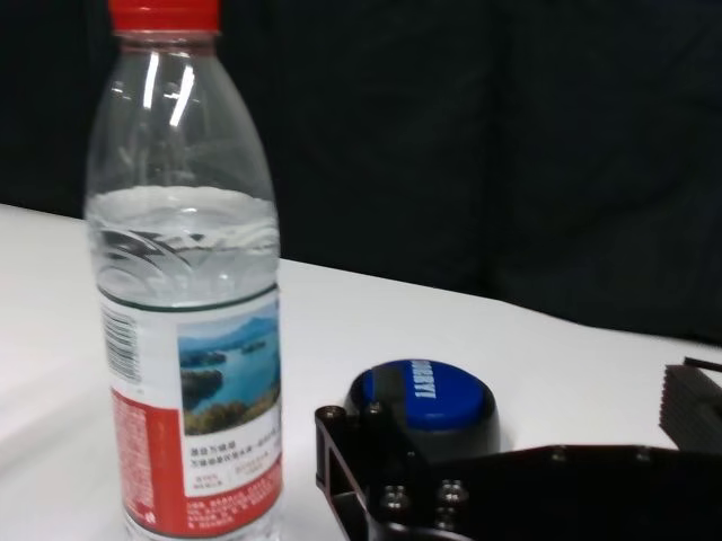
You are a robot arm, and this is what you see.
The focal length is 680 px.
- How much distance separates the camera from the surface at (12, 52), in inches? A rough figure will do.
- Its depth is about 27 inches.
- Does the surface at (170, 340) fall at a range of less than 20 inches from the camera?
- yes
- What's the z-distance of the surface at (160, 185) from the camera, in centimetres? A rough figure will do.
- I'd say 21 centimetres.
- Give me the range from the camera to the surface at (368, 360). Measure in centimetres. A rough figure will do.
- The depth is 47 centimetres.
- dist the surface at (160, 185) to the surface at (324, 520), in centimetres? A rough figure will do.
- It comes to 18 centimetres.
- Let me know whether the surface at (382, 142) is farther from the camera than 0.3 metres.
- yes
